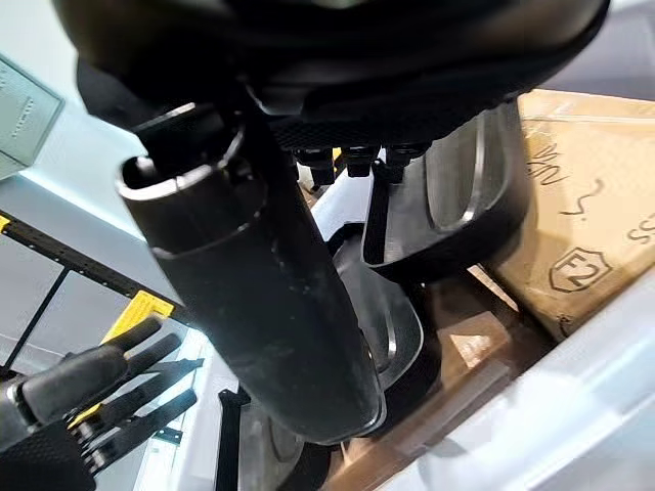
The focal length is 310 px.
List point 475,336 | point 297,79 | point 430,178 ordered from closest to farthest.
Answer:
point 297,79 < point 475,336 < point 430,178

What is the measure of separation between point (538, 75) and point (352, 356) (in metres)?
0.080

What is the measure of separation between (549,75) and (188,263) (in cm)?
8.4

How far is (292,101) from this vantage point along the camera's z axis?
0.202ft

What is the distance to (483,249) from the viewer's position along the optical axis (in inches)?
7.40

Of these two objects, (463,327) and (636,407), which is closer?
(636,407)

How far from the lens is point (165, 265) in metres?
0.067

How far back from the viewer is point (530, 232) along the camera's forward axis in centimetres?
19.1

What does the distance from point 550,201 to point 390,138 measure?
0.548 feet

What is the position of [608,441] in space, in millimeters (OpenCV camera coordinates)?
(93, 61, 98)

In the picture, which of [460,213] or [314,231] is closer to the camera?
[314,231]

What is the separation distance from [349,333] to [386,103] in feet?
0.193

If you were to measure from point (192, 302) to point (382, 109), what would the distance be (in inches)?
2.37

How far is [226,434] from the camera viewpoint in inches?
12.63

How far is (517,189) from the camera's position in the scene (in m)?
0.180

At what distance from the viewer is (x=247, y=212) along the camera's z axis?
0.060m

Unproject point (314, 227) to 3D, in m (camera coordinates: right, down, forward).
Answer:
(-0.003, -0.007, 0.075)

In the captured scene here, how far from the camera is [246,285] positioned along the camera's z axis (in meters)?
0.068

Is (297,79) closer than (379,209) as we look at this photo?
Yes

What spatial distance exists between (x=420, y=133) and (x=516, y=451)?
4.31 inches

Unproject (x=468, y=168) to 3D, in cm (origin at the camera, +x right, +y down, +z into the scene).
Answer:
(11.5, -6.9, 24.7)

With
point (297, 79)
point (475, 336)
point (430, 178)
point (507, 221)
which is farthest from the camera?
point (430, 178)

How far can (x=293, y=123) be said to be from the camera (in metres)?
0.069
